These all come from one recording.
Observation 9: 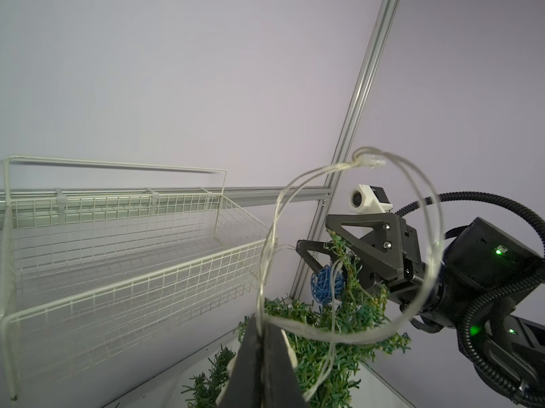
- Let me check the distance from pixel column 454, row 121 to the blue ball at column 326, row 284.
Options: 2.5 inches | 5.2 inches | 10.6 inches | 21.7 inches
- 21.7 inches
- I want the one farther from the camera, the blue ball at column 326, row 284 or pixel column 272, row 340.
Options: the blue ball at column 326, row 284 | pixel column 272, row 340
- the blue ball at column 326, row 284
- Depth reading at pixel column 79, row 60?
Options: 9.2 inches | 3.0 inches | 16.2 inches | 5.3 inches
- 9.2 inches
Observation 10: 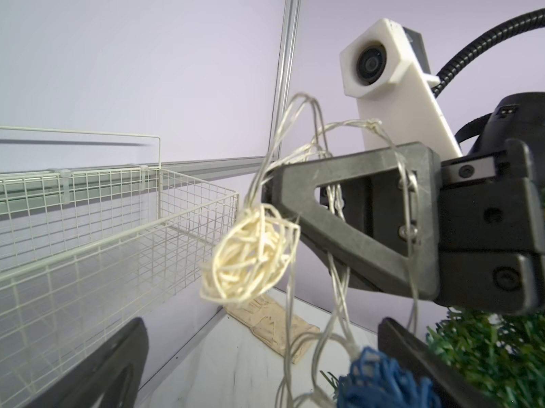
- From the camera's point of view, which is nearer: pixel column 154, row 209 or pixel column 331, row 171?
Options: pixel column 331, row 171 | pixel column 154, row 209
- pixel column 331, row 171
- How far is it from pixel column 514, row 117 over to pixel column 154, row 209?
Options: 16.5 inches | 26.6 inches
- 16.5 inches
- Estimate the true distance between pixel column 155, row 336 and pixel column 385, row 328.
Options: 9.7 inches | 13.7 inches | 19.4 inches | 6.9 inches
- 19.4 inches
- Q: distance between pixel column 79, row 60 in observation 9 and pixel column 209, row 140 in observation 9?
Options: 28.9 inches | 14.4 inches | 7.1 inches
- 7.1 inches
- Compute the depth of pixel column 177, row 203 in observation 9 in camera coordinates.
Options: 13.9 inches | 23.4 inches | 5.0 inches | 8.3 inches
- 13.9 inches
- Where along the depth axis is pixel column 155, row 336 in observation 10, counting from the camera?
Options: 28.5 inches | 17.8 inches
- 17.8 inches
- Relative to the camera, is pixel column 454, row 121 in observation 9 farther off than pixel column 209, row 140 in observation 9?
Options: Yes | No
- Yes
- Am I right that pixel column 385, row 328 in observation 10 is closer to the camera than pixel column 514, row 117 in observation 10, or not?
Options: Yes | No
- Yes
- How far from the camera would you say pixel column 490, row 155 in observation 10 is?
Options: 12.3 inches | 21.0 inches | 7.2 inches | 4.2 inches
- 4.2 inches
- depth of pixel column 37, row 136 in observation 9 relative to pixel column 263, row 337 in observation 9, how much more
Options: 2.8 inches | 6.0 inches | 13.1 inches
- 6.0 inches
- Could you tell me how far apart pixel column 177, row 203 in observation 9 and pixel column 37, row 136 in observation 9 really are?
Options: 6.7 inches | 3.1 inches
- 6.7 inches
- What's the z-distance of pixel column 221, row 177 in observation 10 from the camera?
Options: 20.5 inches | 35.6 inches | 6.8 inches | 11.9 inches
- 20.5 inches
